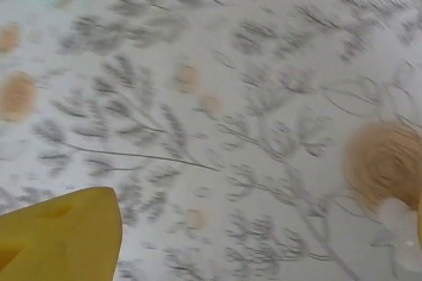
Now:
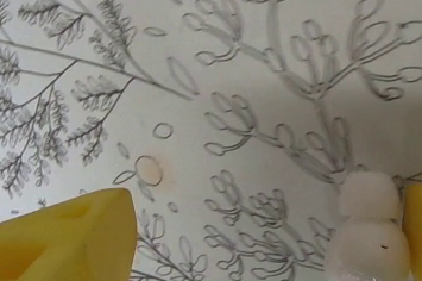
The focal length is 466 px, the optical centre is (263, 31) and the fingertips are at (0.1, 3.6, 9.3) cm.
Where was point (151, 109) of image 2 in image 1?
[196, 180]
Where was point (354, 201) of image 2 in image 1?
[306, 214]
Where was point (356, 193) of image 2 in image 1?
[306, 208]
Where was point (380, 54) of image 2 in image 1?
[312, 135]
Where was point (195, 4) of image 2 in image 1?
[223, 119]
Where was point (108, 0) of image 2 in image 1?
[175, 122]
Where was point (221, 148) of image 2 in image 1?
[235, 196]
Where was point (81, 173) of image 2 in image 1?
[147, 229]
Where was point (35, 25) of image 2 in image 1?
[126, 140]
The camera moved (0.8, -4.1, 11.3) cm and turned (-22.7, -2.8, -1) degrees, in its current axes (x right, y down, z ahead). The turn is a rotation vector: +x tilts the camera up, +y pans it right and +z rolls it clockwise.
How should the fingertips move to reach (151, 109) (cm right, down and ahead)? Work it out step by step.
In image 1: (196, 180)
Lens distortion: small
Without the rotation = (196, 180) rotated by (22.7, 2.8, 1) degrees = (221, -11)
Disparity in y = -11 - 109 = -120 px
Pixels from centre = -11 - 31 = -42 px
Depth = (focal length * move down - pixels from centre * move ahead) / disparity = (466 * (-4.1) - (-42) * 11.3) / (-120) = (-1910.6 - (-474.6)) / (-120) = -1436 / (-120) = 12.0 cm
Right of the camera = (x - centre x) * depth / focal length = (151 - 263) * 12.0 / 466 = -2.9 cm
Down from the camera = (y - centre y) * depth / focal length = (109 - 31) * 12.0 / 466 = 2.0 cm
Offset = (right, down, depth) - fingertips = (-2.9, 2.0, 12.0) - (0.1, 3.6, 9.3) = (-3.0, -1.6, 2.7) cm
Would the fingertips close on that exact spot? no
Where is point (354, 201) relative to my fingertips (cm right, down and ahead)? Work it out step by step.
In image 1: (306, 214)
Lens distortion: small
Without the rotation = (306, 214) rotated by (22.7, 2.8, 1) degrees = (324, 22)
Disparity in y = 22 - 201 = -179 px
Pixels from centre = 22 - 31 = -9 px
Depth = (focal length * move down - pixels from centre * move ahead) / disparity = (466 * (-4.1) - (-9) * 11.3) / (-179) = (-1910.6 - (-101.7)) / (-179) = -1808.9 / (-179) = 10.1 cm
Right of the camera = (x - centre x) * depth / focal length = (354 - 263) * 10.1 / 466 = 2.0 cm
Down from the camera = (y - centre y) * depth / focal length = (201 - 31) * 10.1 / 466 = 3.7 cm
Offset = (right, down, depth) - fingertips = (2.0, 3.7, 10.1) - (0.1, 3.6, 9.3) = (1.9, 0.1, 0.8) cm
Would the fingertips close on that exact spot? maybe
